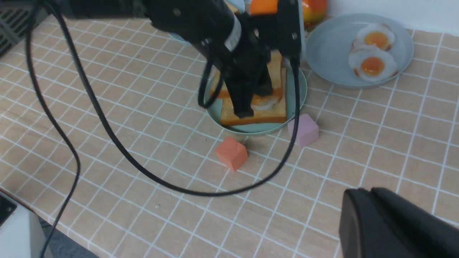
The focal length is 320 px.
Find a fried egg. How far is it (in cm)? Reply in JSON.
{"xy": [373, 65], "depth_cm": 57.6}
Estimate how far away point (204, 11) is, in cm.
32.4
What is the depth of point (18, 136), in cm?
67.1
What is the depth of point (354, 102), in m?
0.557
